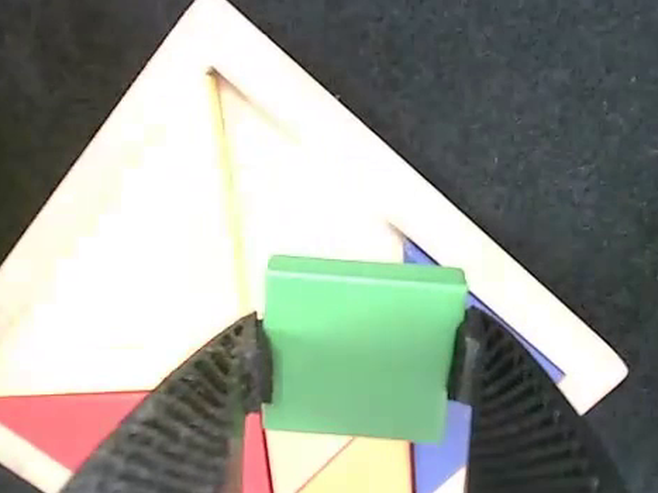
From where this photo was taken, how far away is pixel (485, 202)? Report lengths in cm. Leave out the unit.
Answer: 14.1
From where this photo was taken, how far away is pixel (300, 209)? Report lengths in cm. Leave out the unit.
Answer: 14.1
From where this photo was taken, how far away is pixel (71, 297)? Report lengths in cm. Leave out the unit.
Answer: 14.9
From where this photo was taken, how far away is pixel (479, 95)? Report lengths in cm. Leave out the unit.
Answer: 13.3
From where this photo was taken, how far away is pixel (644, 178)? Report lengths in cm. Leave out the unit.
Answer: 13.7
